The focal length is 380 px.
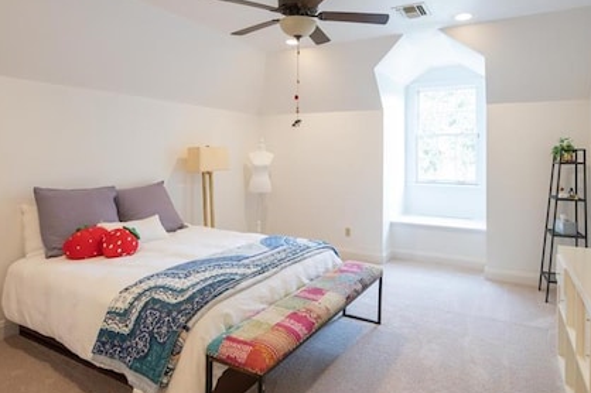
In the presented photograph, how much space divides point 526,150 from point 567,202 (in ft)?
2.15

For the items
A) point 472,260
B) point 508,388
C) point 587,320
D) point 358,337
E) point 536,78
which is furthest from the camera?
point 472,260

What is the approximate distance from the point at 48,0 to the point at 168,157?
71.4 inches

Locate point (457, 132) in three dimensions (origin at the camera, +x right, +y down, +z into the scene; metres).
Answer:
(2.22, -0.88, 4.93)

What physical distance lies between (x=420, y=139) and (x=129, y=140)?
366 centimetres

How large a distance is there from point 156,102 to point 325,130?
6.76ft

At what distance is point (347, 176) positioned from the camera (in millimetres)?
4865

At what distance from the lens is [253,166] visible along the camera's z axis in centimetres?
498

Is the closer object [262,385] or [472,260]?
[262,385]

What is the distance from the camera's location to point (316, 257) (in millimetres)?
3005

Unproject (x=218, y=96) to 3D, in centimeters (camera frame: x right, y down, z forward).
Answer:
(-91, -123, 468)

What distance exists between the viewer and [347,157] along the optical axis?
15.9 feet

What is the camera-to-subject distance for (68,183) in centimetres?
347

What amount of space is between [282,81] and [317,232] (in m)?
2.07

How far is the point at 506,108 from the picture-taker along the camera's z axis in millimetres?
3823

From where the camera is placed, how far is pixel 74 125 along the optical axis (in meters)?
3.49

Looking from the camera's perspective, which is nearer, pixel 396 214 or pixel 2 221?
pixel 2 221

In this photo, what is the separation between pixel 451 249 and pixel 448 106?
6.33 ft

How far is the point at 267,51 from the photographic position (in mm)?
4749

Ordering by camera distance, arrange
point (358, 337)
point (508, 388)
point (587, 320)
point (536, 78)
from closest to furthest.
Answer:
point (587, 320)
point (508, 388)
point (358, 337)
point (536, 78)

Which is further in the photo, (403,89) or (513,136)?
(403,89)

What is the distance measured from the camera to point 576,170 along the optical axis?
345 centimetres

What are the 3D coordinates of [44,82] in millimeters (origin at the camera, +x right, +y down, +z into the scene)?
(-2012, -938, 3259)
